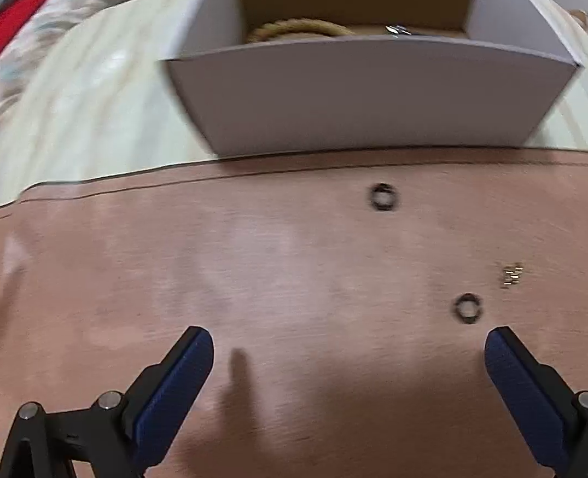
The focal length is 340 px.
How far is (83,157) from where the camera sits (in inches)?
7.36

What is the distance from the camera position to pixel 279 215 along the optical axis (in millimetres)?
156

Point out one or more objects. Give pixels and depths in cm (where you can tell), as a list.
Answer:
- wooden bead bracelet (290,28)
- white cardboard box (372,101): 13.1 cm

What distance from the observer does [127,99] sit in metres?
0.200

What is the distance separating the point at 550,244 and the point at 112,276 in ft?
0.739

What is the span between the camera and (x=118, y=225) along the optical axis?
165mm

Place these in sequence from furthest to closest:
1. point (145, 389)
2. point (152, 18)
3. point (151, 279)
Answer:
point (152, 18)
point (151, 279)
point (145, 389)

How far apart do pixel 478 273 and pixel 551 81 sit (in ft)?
0.319

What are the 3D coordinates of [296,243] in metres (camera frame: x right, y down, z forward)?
(0.001, 0.002, 0.150)

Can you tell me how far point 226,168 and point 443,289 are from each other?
0.121 metres

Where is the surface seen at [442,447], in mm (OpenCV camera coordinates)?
(58, 89, 111)

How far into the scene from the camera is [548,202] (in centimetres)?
14.1

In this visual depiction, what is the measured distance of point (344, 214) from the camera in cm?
15.2

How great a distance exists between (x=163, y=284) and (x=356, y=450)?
11.3cm

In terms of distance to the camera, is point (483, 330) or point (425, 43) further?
point (483, 330)

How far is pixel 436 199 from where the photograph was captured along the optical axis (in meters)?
0.149

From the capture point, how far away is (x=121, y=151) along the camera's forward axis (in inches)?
7.23
